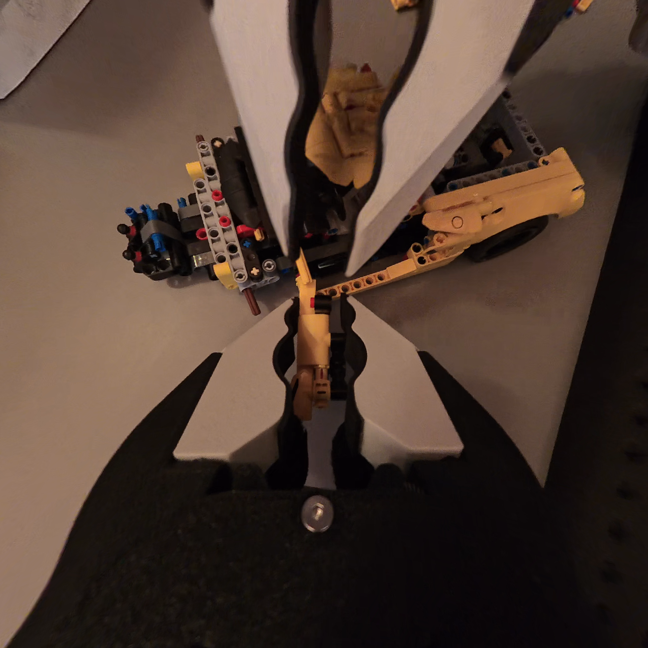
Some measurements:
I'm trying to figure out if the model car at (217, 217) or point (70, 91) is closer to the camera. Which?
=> the model car at (217, 217)
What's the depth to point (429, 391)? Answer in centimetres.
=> 8.0 centimetres
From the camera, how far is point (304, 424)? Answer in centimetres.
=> 16.1 centimetres
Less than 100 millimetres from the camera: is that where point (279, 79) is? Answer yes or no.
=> yes
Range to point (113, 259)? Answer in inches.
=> 6.6 inches
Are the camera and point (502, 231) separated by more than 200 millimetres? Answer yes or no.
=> no
